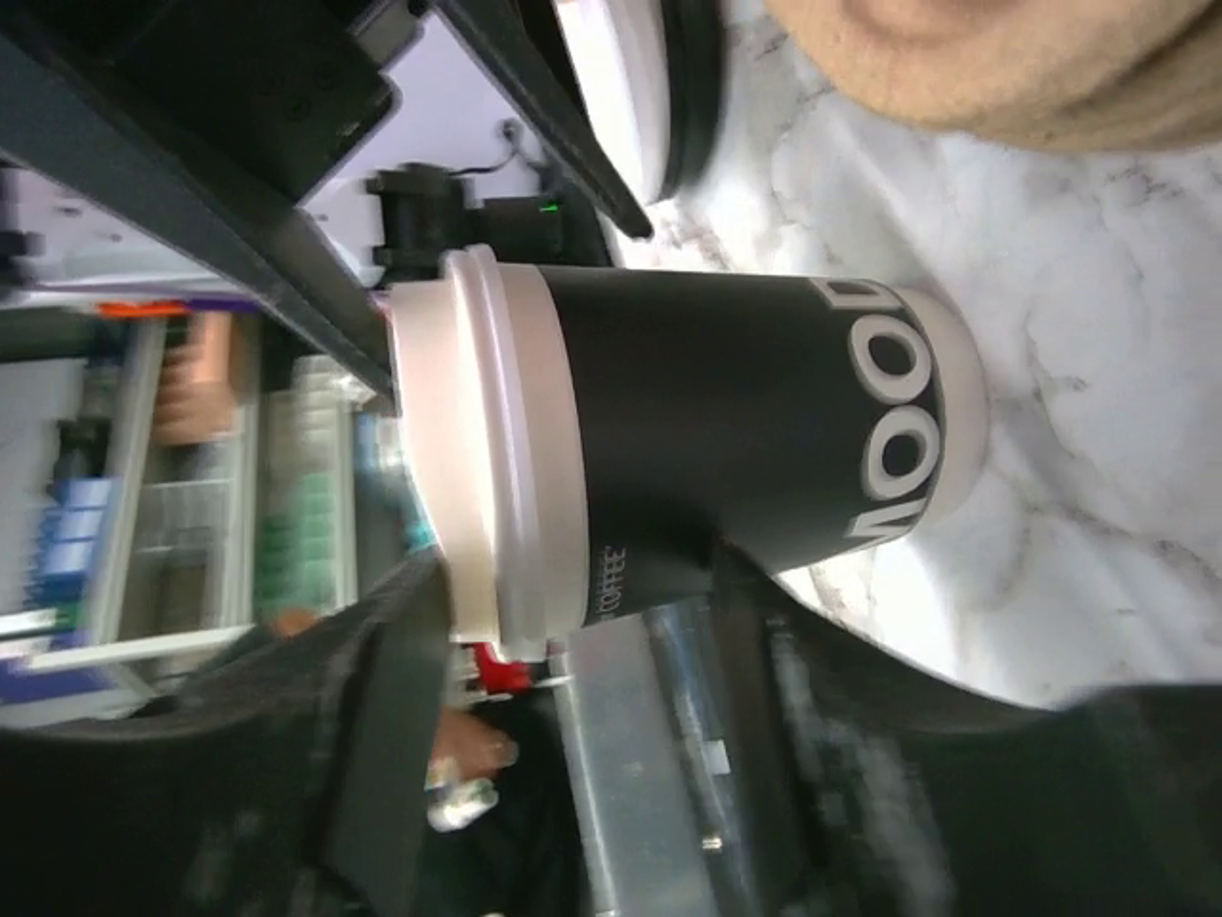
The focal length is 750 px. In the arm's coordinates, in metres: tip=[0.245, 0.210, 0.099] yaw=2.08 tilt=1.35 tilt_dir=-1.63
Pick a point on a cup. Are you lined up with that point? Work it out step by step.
Cup: pixel (604, 421)
Where the gripper would land if it went straight down: (849, 528)
Gap right in the picture ≈ 0.010 m, after correcting for the viewing angle (in raw pixels, the point is left of the landing spot)
Gap up in the picture ≈ 0.031 m
Picture right, in the arm's axes = (cos(yaw), sin(yaw)) = (cos(2.08), sin(2.08)) = (-0.487, 0.873)
Picture up, in the arm's axes = (-sin(yaw), cos(yaw)) = (-0.873, -0.487)
Move = gap right × picture right + gap up × picture up = 0.010 × (-0.487, 0.873) + 0.031 × (-0.873, -0.487) = (-0.032, -0.006) m
Goal = tip + move = (0.245, 0.210) + (-0.032, -0.006) = (0.213, 0.204) m
Distance to move = √((-0.032)² + (-0.006)²) = 0.033 m
Lined up (within 0.02 m)? 0.033 ≥ 0.02, so no
